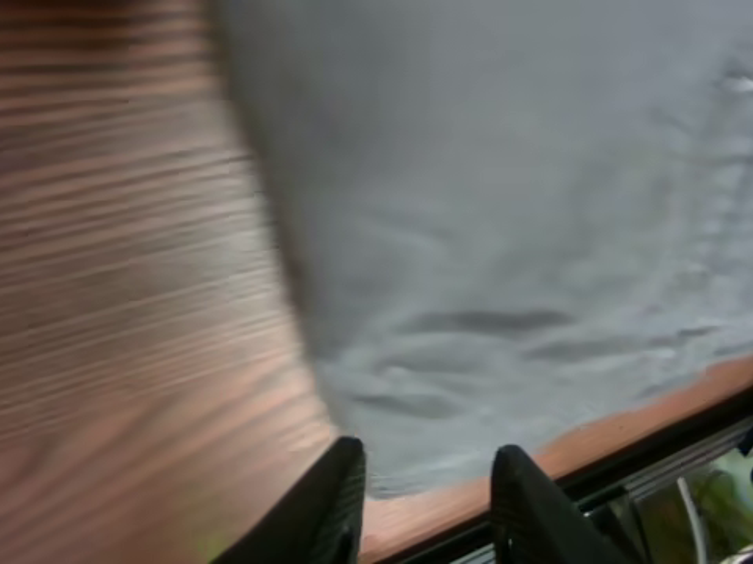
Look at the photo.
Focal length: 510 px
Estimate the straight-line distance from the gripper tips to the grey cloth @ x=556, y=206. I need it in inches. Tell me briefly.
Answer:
Right now, the grey cloth @ x=556, y=206 is 4.5 inches from the gripper tips.
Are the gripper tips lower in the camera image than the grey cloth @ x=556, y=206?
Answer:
Yes.
